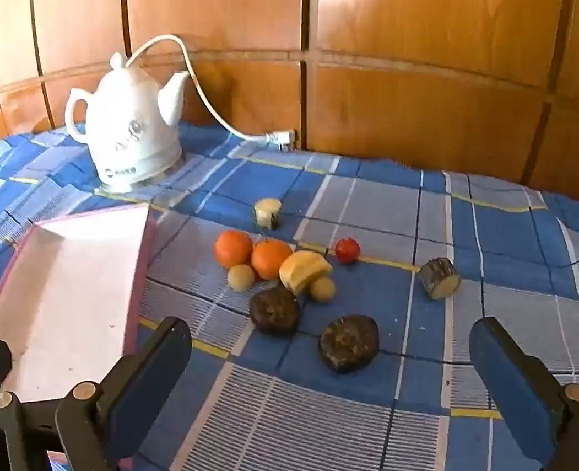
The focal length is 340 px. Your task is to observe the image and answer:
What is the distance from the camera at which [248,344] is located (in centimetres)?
27.6

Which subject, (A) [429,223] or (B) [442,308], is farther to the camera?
(A) [429,223]

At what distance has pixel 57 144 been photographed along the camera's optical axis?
2.175ft

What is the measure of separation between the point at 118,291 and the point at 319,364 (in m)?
0.212

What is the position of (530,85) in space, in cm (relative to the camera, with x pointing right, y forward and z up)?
(35.2, 37.1, 22.1)

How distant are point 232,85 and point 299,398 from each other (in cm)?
49.8

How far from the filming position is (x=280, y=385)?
24.5cm

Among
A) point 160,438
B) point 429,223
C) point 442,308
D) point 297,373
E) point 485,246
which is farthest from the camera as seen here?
point 429,223

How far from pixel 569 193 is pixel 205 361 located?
606mm

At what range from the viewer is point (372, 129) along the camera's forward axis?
0.511 metres

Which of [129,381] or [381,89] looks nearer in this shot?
[129,381]

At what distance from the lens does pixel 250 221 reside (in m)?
0.402

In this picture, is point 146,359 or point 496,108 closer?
point 146,359

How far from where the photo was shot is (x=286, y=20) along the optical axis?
442mm

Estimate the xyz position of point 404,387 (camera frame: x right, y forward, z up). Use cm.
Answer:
(8.7, 23.7, -12.1)

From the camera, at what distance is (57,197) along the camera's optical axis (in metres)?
0.457

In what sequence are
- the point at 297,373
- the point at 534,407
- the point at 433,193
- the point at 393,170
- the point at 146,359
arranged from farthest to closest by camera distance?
the point at 393,170 > the point at 433,193 > the point at 297,373 > the point at 146,359 > the point at 534,407

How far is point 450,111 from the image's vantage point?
0.446m

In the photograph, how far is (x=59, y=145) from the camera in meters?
0.653

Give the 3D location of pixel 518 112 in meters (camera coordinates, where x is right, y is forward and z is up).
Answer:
(0.344, 0.404, 0.185)

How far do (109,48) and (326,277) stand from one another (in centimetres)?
65.3

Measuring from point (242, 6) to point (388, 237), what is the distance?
1.376 feet

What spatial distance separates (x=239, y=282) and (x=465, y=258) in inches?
9.59
